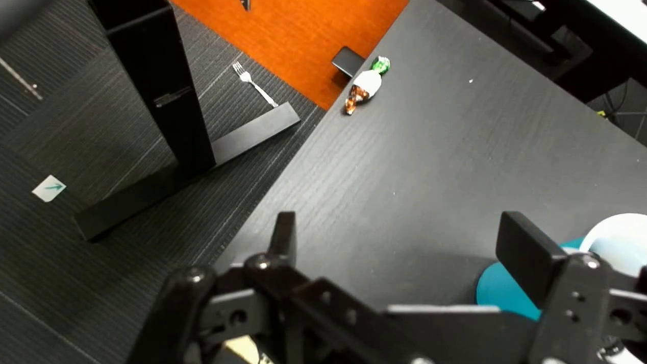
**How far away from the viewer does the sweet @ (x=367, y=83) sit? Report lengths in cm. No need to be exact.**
33 cm or so.

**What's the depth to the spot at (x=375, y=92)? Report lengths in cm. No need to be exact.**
The spot at (x=375, y=92) sits about 34 cm away.

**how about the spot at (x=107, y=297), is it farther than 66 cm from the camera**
Yes

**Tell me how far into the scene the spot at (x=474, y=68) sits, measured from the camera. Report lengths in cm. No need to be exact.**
That's 37 cm.

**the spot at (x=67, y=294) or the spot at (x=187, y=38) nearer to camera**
I'd say the spot at (x=67, y=294).

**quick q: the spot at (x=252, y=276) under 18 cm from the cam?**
Yes

